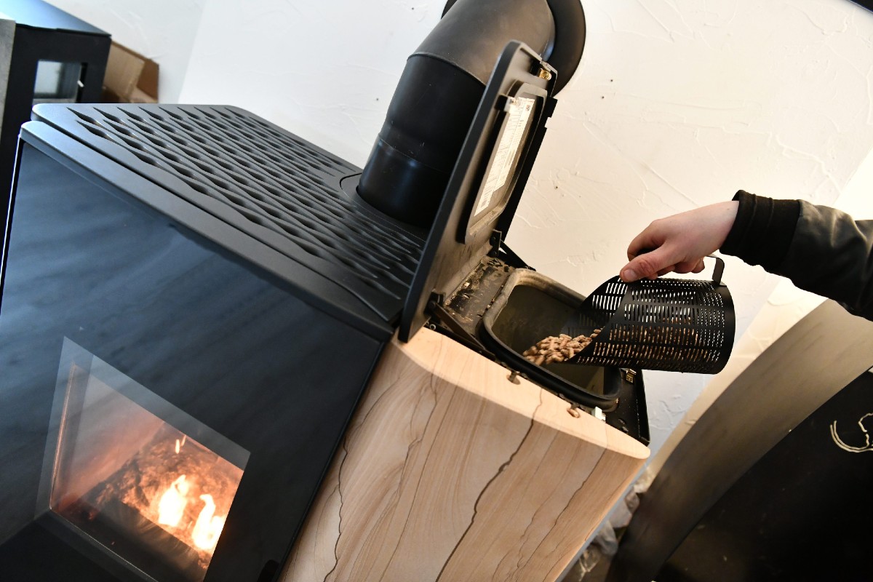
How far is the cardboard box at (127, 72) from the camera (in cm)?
162.2
